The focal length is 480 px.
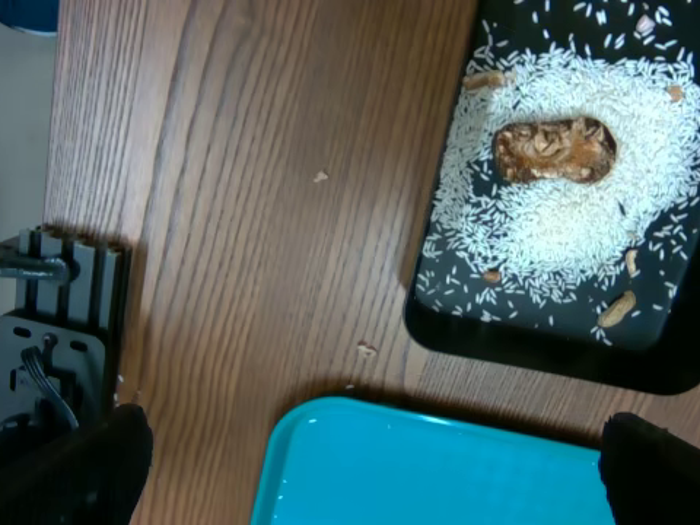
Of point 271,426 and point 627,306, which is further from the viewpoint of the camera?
point 271,426

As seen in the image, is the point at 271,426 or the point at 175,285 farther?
the point at 271,426

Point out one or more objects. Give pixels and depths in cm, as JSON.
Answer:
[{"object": "black tray", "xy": [537, 334], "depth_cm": 30.3}]

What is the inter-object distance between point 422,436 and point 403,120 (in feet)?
0.70

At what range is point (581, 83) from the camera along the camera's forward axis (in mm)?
258

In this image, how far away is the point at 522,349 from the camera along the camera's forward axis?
0.30m

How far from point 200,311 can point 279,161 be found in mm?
113

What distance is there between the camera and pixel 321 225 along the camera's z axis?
0.30 metres

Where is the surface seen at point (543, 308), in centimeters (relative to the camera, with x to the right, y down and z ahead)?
(12.5, 3.0, 29.8)

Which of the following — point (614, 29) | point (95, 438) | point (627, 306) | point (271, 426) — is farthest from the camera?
point (271, 426)

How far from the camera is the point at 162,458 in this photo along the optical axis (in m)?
0.35

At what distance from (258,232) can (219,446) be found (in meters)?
0.16

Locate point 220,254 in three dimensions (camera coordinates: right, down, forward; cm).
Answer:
(-8.2, -0.5, 30.8)

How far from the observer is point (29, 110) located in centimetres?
101.8

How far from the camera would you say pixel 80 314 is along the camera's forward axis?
12.04 inches

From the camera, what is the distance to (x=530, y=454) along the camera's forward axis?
329 mm

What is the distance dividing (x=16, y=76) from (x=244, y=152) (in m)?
0.99

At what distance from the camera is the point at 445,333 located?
30.1 cm
